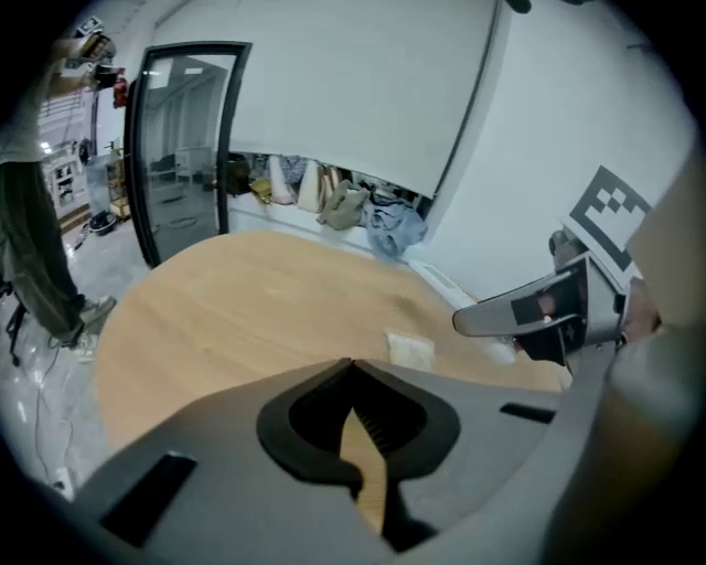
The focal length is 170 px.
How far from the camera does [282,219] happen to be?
0.83 m

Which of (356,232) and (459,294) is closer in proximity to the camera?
(459,294)

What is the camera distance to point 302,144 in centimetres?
75.7

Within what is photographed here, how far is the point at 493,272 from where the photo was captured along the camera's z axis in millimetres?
796

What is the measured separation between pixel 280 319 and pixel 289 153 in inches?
39.48

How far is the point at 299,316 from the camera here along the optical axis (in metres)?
0.24

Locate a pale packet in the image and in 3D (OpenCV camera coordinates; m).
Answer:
(410,349), at (0.087, 0.107, 0.239)

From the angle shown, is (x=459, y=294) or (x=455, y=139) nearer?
(x=459, y=294)

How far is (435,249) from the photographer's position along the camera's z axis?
2.618 ft

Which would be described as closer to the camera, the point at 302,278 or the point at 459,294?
the point at 459,294

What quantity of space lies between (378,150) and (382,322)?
34.57 inches

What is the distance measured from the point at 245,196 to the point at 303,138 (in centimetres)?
45.9

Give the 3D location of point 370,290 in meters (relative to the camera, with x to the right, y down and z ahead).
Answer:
(0.032, 0.021, 0.326)

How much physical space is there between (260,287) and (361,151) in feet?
2.85

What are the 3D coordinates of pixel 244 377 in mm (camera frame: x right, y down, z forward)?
(-120, 107, 149)

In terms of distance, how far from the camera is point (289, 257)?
337 millimetres

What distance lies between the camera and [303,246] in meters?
0.39

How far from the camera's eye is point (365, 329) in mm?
251
